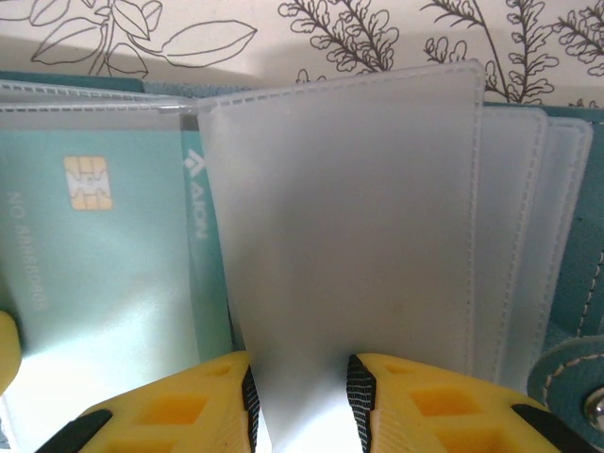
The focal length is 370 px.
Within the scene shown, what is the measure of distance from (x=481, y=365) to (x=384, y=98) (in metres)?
0.062

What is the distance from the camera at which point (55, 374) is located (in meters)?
0.090

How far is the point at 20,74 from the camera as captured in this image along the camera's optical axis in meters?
0.081

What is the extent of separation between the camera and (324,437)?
93 mm

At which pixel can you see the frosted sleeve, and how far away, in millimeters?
(348, 209), 71 millimeters

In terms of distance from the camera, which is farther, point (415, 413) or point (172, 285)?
point (172, 285)

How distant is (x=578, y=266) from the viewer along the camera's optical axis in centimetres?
7.6

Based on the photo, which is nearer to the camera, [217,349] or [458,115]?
[458,115]

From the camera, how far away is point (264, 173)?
6.9 centimetres

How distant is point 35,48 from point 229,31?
0.044 meters

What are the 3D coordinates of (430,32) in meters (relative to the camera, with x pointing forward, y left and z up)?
(0.072, -0.025, 0.038)

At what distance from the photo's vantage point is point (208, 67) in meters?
0.078

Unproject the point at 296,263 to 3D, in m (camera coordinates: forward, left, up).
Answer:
(0.075, 0.002, -0.008)

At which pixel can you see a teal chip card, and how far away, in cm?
(95, 245), 7.9 cm

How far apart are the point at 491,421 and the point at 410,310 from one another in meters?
0.025

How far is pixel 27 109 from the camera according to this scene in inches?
2.88

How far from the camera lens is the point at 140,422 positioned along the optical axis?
0.197 ft

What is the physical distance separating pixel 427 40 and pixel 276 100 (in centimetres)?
3.4
